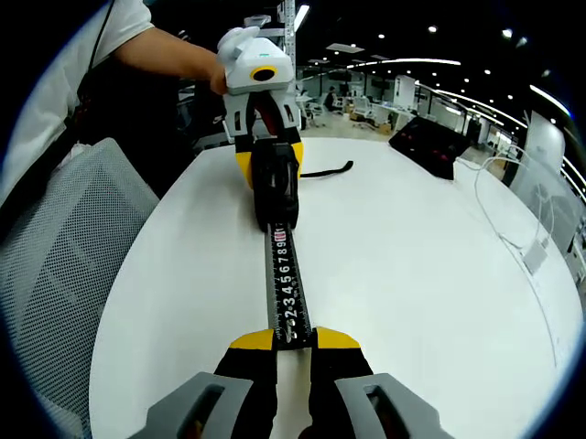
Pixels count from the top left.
- camera-nearest of the surface at (x=451, y=221) and the blade at pixel (x=285, y=284): the blade at pixel (x=285, y=284)
- camera depth of the surface at (x=172, y=186): 30.7 centimetres
- the surface at (x=405, y=361) depth estimate: 10.2 centimetres
- the surface at (x=322, y=244) camera distance: 19.2 centimetres
- depth of the surface at (x=269, y=92): 19.5 centimetres
- distance from the blade at pixel (x=285, y=284) to the surface at (x=437, y=97): 601.7 centimetres
- the surface at (x=341, y=219) distance to camera: 22.1 centimetres
- measured distance the surface at (x=451, y=221) to the surface at (x=341, y=219): 18.1 centimetres
